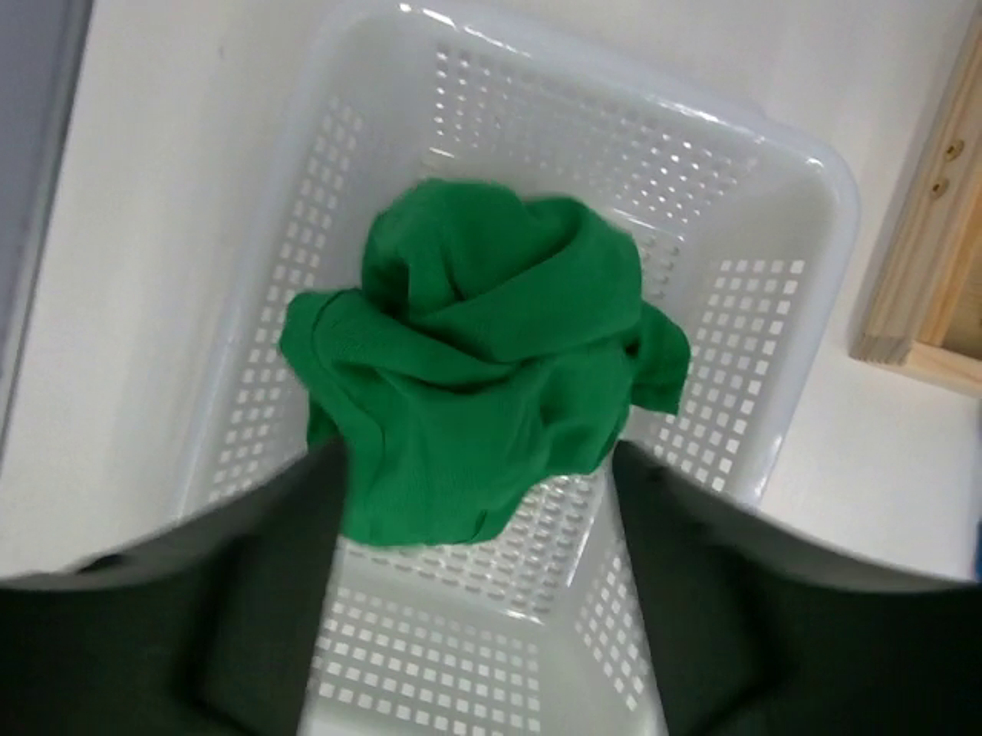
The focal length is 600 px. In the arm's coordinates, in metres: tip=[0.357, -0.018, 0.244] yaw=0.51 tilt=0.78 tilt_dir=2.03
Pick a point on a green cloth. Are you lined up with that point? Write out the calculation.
Green cloth: at (484, 353)
Going straight down, the gripper lands at: (474, 390)
Offset right in the picture ≈ 0.004 m
Offset up in the picture ≈ 0.017 m
Picture right, in the arm's axes = (cos(yaw), sin(yaw)) = (cos(0.51), sin(0.51)) = (0.873, 0.488)
Picture up, in the arm's axes = (-sin(yaw), cos(yaw)) = (-0.488, 0.873)
Move = offset right · picture right + offset up · picture up = 0.004 · (0.873, 0.488) + 0.017 · (-0.488, 0.873) = (-0.005, 0.017) m
Target = tip + move = (0.357, -0.018) + (-0.005, 0.017) = (0.352, -0.001) m
Distance to move = √((-0.005)² + 0.017²) = 0.018 m
Lined up (within 0.02 m)? 0.018 < 0.02, so yes
